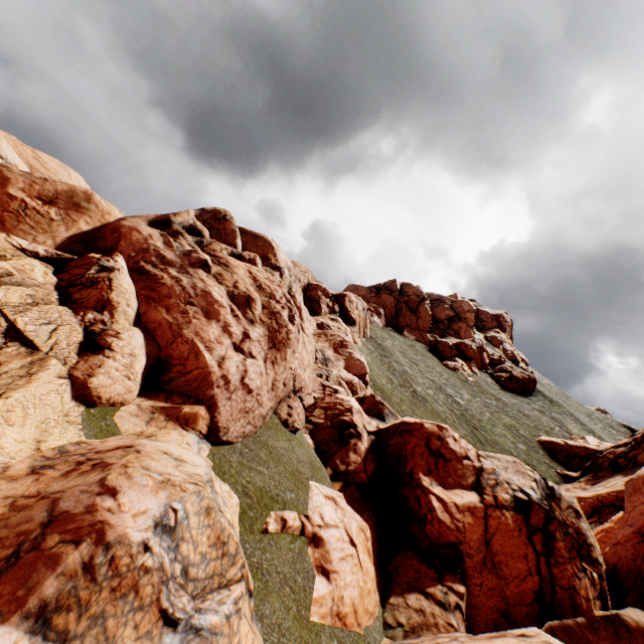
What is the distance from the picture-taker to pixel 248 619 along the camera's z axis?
17.0 ft

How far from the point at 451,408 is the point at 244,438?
116 ft

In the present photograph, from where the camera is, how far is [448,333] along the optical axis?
2776 inches

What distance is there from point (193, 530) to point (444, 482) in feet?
35.5

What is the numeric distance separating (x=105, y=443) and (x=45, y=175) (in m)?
85.0

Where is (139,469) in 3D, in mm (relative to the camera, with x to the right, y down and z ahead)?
(-2894, 2336, 5102)

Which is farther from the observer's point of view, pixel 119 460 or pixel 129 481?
pixel 119 460

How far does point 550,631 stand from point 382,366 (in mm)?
30893

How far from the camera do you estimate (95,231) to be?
1147cm

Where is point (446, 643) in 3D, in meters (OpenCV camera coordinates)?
(3.07, 7.95, 7.96)

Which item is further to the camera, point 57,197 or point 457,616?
point 57,197

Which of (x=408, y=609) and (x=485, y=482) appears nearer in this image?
(x=408, y=609)

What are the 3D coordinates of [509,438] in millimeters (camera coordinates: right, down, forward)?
(22220, 13761, 38125)

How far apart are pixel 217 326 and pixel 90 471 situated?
619cm

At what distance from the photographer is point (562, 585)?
37.1 feet

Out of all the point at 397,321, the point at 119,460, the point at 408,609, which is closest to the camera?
the point at 119,460

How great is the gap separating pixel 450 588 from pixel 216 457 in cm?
832

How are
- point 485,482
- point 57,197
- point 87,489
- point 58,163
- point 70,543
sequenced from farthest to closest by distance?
point 58,163 → point 485,482 → point 57,197 → point 87,489 → point 70,543

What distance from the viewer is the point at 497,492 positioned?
41.4 ft

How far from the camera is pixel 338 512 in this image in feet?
33.9

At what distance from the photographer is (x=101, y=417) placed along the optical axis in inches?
300

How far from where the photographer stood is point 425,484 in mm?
12133

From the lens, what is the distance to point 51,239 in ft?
33.6
